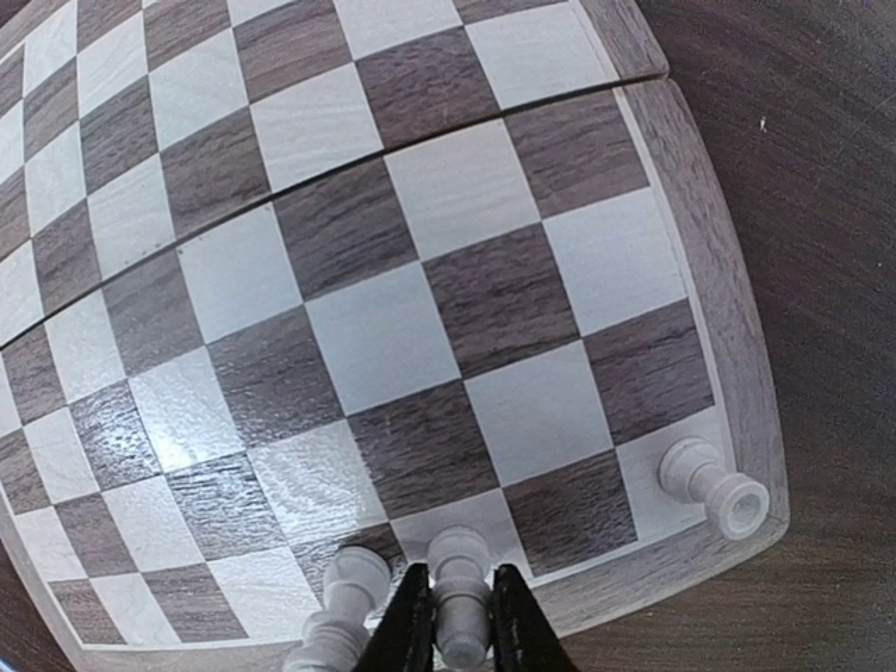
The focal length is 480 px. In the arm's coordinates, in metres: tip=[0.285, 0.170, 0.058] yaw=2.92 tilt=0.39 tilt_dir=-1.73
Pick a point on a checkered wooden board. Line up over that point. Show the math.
Checkered wooden board: at (157, 118)
Going straight down, the gripper lands at: (462, 586)
Offset right in the picture ≈ -0.088 m
Offset up in the picture ≈ 0.118 m
Picture right, in the arm's axes = (cos(yaw), sin(yaw)) = (cos(2.92), sin(2.92)) = (-0.976, 0.220)
Picture up, in the arm's axes = (-sin(yaw), cos(yaw)) = (-0.220, -0.976)
Move = offset right × picture right + offset up × picture up = -0.088 × (-0.976, 0.220) + 0.118 × (-0.220, -0.976) = (0.060, -0.135) m
Target = tip + move = (0.285, 0.170) + (0.060, -0.135) = (0.345, 0.035) m
Length of the move = √(0.060² + (-0.135)²) = 0.148 m
Lined up to begin with (within 0.02 m)? 0.148 ≥ 0.02, so no
